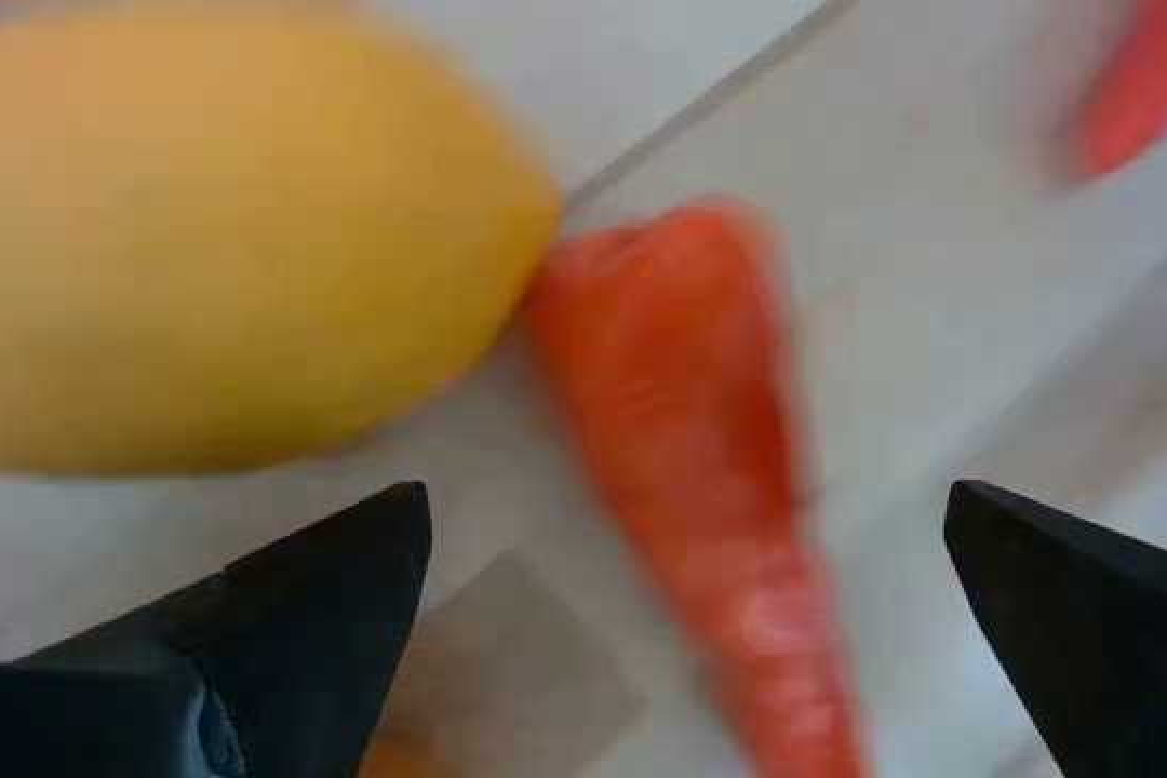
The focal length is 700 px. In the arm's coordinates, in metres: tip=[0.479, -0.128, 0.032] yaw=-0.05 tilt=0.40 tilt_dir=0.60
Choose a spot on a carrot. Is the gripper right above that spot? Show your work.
Carrot: at (707, 476)
Where the gripper would land: (689, 518)
Gap right in the image ≈ 0.000 m
Gap up in the image ≈ 0.008 m
Image right, in the arm's axes = (cos(yaw), sin(yaw)) = (cos(-0.05), sin(-0.05)) = (0.999, -0.050)
Image up, in the arm's axes = (-sin(yaw), cos(yaw)) = (0.050, 0.999)
Move = gap right × image right + gap up × image up = 0.000 × (0.999, -0.050) + 0.008 × (0.050, 0.999) = (0.000, 0.008) m
New position = tip + move = (0.479, -0.128) + (0.000, 0.008) = (0.479, -0.120) m
Length of the move = √(0.000² + 0.008²) = 0.008 m
Lined up (within 0.02 m)? 0.008 < 0.02, so yes
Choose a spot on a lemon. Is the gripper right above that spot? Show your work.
Lemon: at (210, 227)
Where the gripper would land: (689, 518)
Gap right in the image ≈ -0.060 m
Gap up in the image ≈ 0.040 m
Image right, in the arm's axes = (cos(yaw), sin(yaw)) = (cos(-0.05), sin(-0.05)) = (0.999, -0.050)
Image up, in the arm's axes = (-sin(yaw), cos(yaw)) = (0.050, 0.999)
Move = gap right × image right + gap up × image up = -0.060 × (0.999, -0.050) + 0.040 × (0.050, 0.999) = (-0.058, 0.043) m
New position = tip + move = (0.479, -0.128) + (-0.058, 0.043) = (0.421, -0.085) m
Length of the move = √((-0.058)² + 0.043²) = 0.072 m
Lined up (within 0.02 m)? 0.072 ≥ 0.02, so no
